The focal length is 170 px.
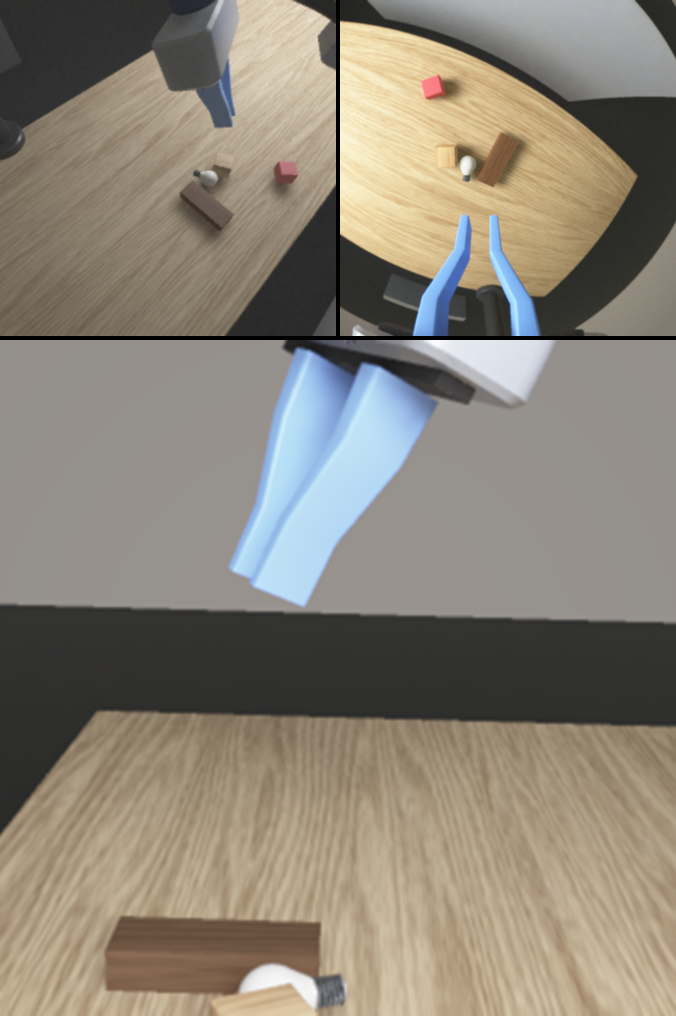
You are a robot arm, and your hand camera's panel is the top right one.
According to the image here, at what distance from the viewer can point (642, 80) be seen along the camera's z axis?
39.8 cm

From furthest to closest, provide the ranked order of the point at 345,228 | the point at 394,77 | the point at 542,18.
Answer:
the point at 542,18 > the point at 345,228 > the point at 394,77

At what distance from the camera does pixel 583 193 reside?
0.38 meters

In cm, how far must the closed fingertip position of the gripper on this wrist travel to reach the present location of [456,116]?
21.1

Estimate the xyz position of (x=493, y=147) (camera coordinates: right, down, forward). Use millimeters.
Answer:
(-24, -36, 288)

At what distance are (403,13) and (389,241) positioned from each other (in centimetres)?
116.6

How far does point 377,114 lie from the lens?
0.778ft

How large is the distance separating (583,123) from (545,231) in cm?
99.3

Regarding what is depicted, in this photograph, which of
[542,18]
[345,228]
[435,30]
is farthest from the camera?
[435,30]

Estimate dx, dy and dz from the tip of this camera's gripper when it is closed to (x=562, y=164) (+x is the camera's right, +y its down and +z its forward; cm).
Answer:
(13.8, -5.3, 21.6)

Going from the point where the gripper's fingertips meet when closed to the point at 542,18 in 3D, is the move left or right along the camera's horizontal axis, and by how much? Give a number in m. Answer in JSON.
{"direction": "right", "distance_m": 0.148}

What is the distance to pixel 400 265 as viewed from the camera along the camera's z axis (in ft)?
1.12

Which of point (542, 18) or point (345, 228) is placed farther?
point (542, 18)

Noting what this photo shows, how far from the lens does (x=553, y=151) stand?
1.083ft

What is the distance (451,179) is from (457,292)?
1767mm

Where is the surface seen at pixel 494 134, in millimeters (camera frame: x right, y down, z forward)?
(-24, -61, 297)

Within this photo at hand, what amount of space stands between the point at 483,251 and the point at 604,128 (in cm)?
126.4

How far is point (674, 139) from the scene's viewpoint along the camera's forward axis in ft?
4.83

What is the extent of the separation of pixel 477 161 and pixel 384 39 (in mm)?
325

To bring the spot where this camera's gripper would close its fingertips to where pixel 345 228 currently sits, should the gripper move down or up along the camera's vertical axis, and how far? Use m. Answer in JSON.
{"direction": "down", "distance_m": 0.125}

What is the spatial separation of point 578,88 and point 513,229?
801 mm

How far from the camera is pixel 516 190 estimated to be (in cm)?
33.9

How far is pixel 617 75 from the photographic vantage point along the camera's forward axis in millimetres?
475

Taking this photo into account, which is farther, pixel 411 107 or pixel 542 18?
pixel 542 18

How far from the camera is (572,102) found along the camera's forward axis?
1.05 meters

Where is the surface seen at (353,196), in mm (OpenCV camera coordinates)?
(-356, 67, 266)
